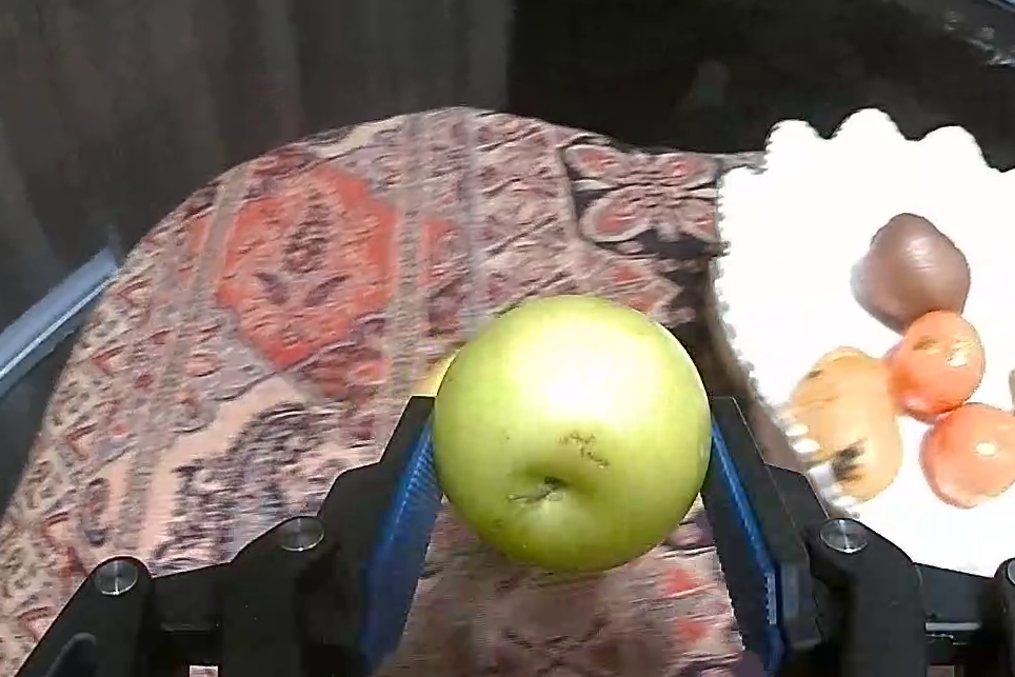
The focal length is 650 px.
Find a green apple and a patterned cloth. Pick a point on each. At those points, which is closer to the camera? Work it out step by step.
Green apple: at (571, 444), depth ≈ 8.9 cm
Patterned cloth: at (282, 292), depth ≈ 28.4 cm
Depths: 8.9 < 28.4
Answer: green apple
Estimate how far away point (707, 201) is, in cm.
36.6
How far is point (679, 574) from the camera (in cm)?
21.4
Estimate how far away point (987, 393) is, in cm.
27.6
